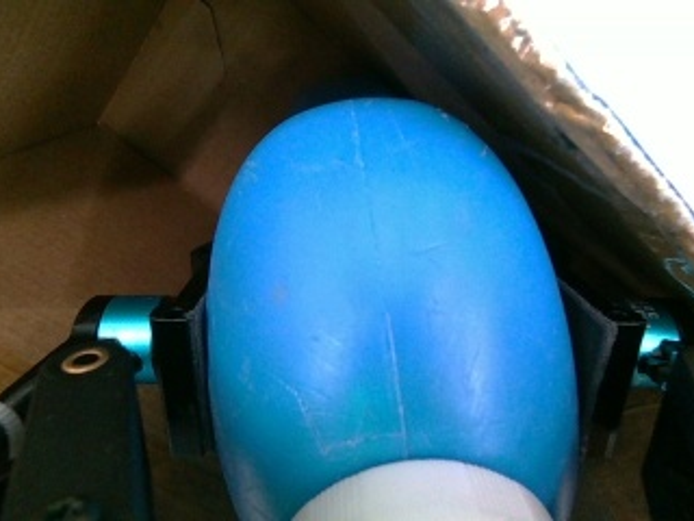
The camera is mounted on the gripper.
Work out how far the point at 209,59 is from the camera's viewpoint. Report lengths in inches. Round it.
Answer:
8 in
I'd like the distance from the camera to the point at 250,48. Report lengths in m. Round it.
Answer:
0.19 m
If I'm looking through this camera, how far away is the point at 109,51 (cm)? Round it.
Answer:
16 cm
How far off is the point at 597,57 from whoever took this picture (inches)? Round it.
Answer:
8 in
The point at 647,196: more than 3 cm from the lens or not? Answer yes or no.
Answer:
Yes
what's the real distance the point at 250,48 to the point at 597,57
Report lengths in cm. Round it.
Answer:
15 cm
